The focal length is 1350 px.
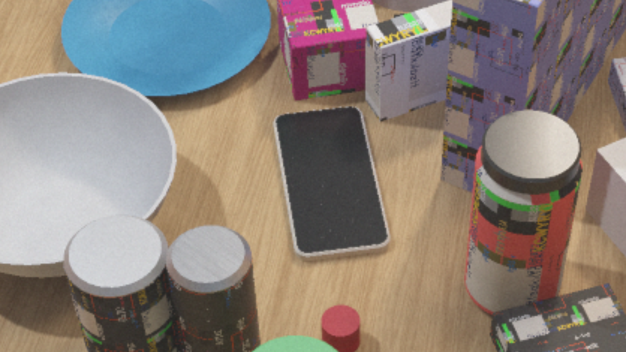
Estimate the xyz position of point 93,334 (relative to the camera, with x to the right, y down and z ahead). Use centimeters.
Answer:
(-14.2, 10.3, 87.9)

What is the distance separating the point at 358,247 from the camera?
3.284 feet

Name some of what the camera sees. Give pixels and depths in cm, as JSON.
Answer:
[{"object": "plate", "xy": [166, 24], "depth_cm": 117.6}, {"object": "box", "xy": [408, 60], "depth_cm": 106.0}]

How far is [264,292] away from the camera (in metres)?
0.985

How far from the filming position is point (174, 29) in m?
1.172

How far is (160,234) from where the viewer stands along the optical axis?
86.9cm

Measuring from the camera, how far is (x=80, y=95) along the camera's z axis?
1058 mm

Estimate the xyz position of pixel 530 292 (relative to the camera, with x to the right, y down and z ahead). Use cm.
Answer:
(15.1, 8.1, 93.3)

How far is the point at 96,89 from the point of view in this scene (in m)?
1.053

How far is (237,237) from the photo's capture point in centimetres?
84.7

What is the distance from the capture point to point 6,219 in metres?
1.033
